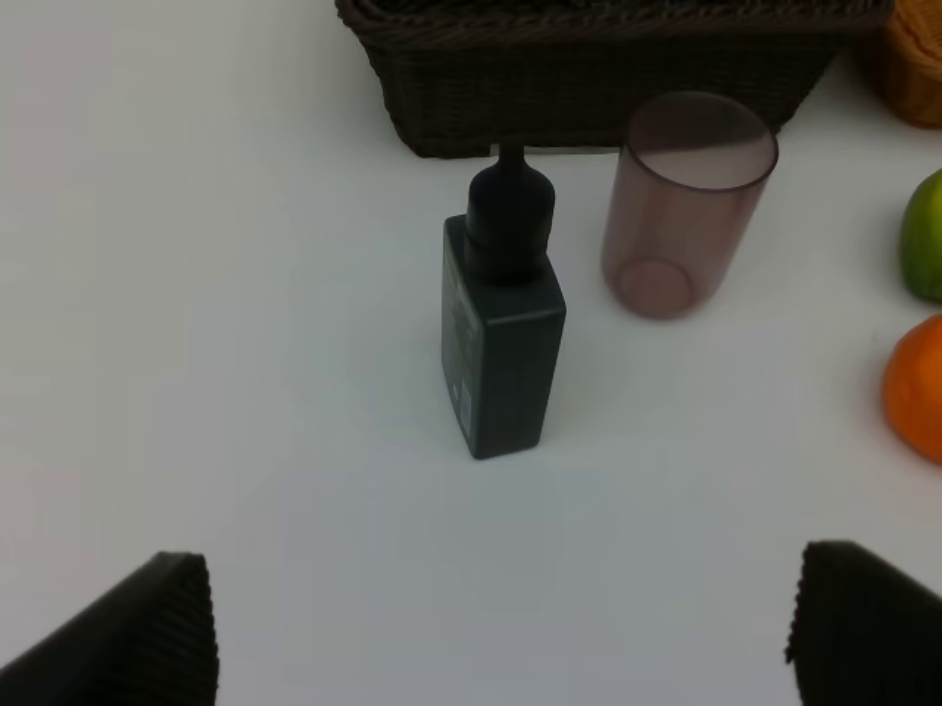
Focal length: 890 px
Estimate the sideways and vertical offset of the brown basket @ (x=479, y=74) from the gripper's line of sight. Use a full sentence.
The gripper is lined up with the brown basket @ (x=479, y=74) once it moves 1 mm to the left and 29 mm up.

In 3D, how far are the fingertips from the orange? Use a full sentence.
The Euclidean distance from the gripper fingertips to the orange is 340 mm.

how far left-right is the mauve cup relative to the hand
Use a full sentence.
The TCP must translate sideways to align with the mauve cup, by 100 mm to the right.

